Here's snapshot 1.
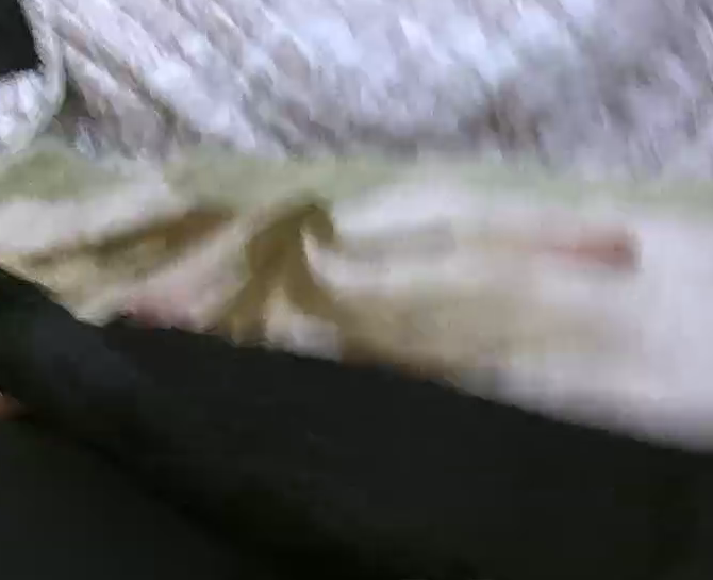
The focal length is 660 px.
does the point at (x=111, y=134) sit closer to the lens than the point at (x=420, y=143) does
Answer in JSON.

{"value": false}

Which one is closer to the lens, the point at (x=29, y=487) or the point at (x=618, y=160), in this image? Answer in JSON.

{"value": "point at (x=29, y=487)"}

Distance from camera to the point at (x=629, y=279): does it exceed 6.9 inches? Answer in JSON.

{"value": true}

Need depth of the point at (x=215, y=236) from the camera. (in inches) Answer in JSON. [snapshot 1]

{"value_in": 18.2}

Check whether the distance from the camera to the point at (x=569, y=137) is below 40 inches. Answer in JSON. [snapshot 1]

{"value": true}

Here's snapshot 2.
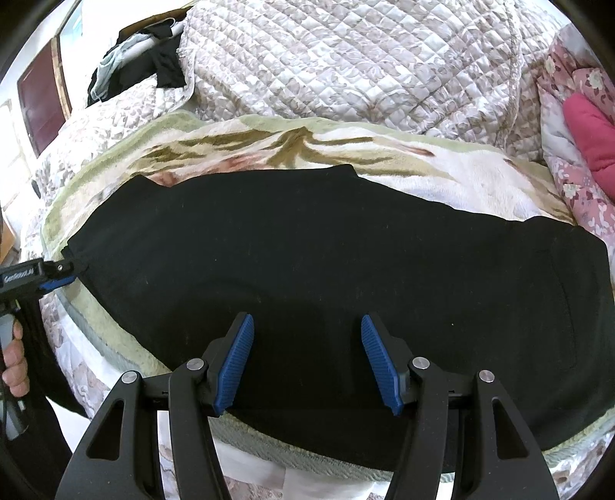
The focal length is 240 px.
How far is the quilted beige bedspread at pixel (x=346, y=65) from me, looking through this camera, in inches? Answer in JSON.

{"value_in": 14.0}

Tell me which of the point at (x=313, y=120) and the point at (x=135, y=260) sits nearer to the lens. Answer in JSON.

{"value": "point at (x=135, y=260)"}

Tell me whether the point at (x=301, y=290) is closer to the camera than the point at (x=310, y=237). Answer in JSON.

{"value": true}

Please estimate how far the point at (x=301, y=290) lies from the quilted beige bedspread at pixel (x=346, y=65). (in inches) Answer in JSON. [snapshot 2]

{"value_in": 18.4}

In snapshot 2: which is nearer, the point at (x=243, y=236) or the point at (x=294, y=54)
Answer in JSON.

{"value": "point at (x=243, y=236)"}

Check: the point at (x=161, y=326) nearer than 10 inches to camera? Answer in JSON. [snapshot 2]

{"value": true}

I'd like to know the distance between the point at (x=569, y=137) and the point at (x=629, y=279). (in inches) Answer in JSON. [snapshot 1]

{"value_in": 6.7}

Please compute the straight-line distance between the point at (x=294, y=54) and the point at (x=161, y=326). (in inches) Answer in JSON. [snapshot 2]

{"value_in": 21.5}

